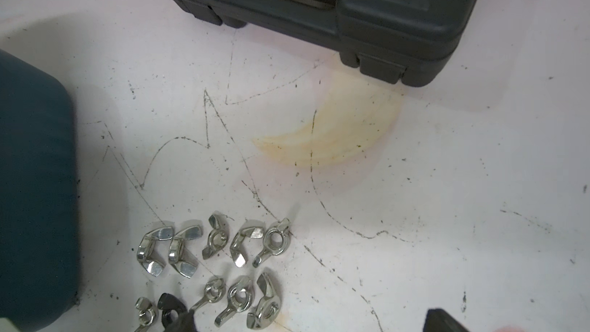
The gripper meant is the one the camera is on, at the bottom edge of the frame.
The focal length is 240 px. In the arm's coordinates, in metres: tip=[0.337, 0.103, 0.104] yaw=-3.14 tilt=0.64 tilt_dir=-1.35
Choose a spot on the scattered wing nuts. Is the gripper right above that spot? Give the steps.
Scattered wing nuts: pixel (146, 253)
Where the gripper would land: (330, 278)
Error right in the picture ≈ -0.147 m
Error up in the picture ≈ 0.015 m
Picture right, in the arm's axes = (cos(yaw), sin(yaw)) = (cos(-3.14), sin(-3.14)) = (-1.000, -0.002)
Picture up, in the arm's axes = (-sin(yaw), cos(yaw)) = (0.002, -1.000)
Move = error right · picture right + error up · picture up = -0.147 · (-1.000, -0.002) + 0.015 · (0.002, -1.000) = (0.147, -0.015) m
Target = tip + move = (0.337, 0.103) + (0.147, -0.015) = (0.484, 0.088) m
Distance to move = √(0.147² + (-0.015)²) = 0.148 m
Lined up (within 0.02 m)? 0.148 ≥ 0.02, so no
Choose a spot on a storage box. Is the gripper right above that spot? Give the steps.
Storage box: pixel (21, 198)
Where the gripper would land: (330, 278)
Error right in the picture ≈ -0.226 m
Error up in the picture ≈ 0.053 m
Picture right, in the arm's axes = (cos(yaw), sin(yaw)) = (cos(-3.14), sin(-3.14)) = (-1.000, -0.002)
Picture up, in the arm's axes = (-sin(yaw), cos(yaw)) = (0.002, -1.000)
Move = error right · picture right + error up · picture up = -0.226 · (-1.000, -0.002) + 0.053 · (0.002, -1.000) = (0.226, -0.053) m
Target = tip + move = (0.337, 0.103) + (0.226, -0.053) = (0.563, 0.050) m
Distance to move = √(0.226² + (-0.053)²) = 0.232 m
Lined up (within 0.02 m)? 0.232 ≥ 0.02, so no
